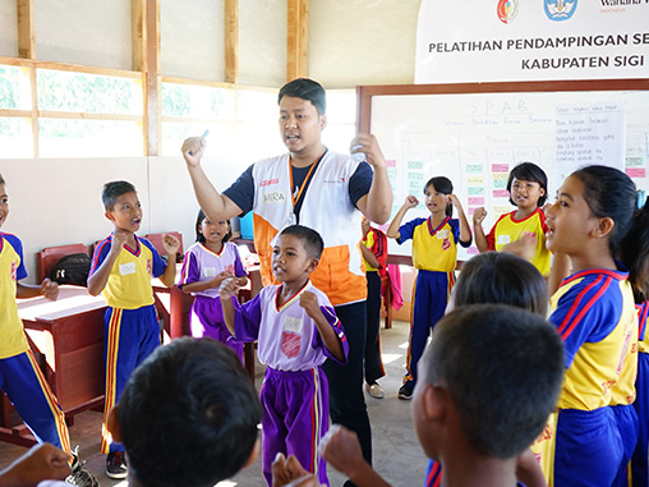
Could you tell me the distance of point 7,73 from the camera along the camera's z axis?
5.73 meters

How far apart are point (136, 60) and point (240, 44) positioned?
1532 millimetres

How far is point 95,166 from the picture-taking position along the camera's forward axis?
246 inches

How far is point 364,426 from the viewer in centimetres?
286

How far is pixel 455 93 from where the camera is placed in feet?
19.5

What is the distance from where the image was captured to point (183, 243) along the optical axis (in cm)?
713

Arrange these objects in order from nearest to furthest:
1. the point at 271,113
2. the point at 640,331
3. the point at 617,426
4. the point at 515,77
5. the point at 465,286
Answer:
1. the point at 465,286
2. the point at 617,426
3. the point at 640,331
4. the point at 515,77
5. the point at 271,113

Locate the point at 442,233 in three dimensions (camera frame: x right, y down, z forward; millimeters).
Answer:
(757, -65, 4753)

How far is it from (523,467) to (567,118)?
15.6 feet

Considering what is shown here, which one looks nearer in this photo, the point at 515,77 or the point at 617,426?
the point at 617,426

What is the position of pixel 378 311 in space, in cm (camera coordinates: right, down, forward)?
(37, 46, 503)

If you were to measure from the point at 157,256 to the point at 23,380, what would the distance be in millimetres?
1128

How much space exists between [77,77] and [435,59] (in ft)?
11.6

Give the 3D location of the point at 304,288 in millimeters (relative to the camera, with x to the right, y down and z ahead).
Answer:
(-72, 161, 2648)

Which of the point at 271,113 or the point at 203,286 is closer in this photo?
the point at 203,286

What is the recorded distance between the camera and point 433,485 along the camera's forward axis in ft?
4.60

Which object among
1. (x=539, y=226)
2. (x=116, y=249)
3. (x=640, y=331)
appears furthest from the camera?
(x=539, y=226)

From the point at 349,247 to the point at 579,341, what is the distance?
1.22 meters

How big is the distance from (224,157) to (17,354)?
16.6 ft

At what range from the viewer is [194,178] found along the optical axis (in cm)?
270

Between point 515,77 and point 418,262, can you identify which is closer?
point 418,262

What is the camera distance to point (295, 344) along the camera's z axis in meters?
2.59

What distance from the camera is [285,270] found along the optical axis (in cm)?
260
